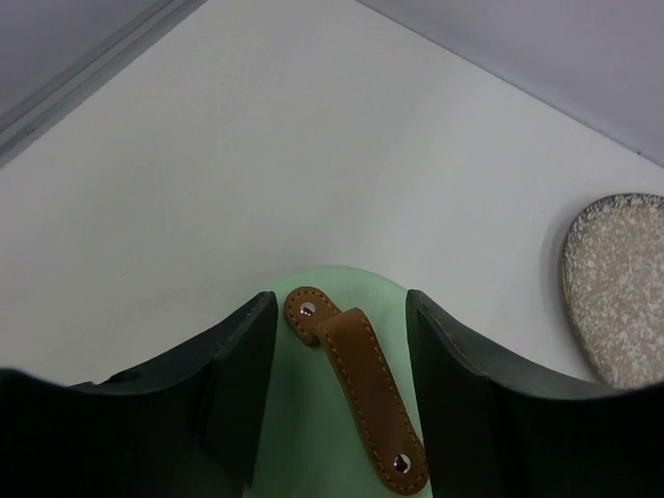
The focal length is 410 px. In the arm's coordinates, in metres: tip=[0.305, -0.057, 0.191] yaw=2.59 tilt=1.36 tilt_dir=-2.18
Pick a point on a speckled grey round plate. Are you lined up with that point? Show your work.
Speckled grey round plate: pixel (614, 241)
Going straight down, the gripper lands at: (335, 307)
Error right in the picture ≈ 0.336 m
Error up in the picture ≈ 0.155 m
Picture right, in the arm's axes = (cos(yaw), sin(yaw)) = (cos(2.59), sin(2.59)) = (-0.852, 0.524)
Picture up, in the arm's axes = (-sin(yaw), cos(yaw)) = (-0.524, -0.852)
Move = error right × picture right + error up × picture up = 0.336 × (-0.852, 0.524) + 0.155 × (-0.524, -0.852) = (-0.367, 0.044) m
Goal = tip + move = (0.305, -0.057) + (-0.367, 0.044) = (-0.062, -0.013) m
Distance to move = √((-0.367)² + 0.044²) = 0.370 m
Lined up (within 0.02 m)? 0.370 ≥ 0.02, so no
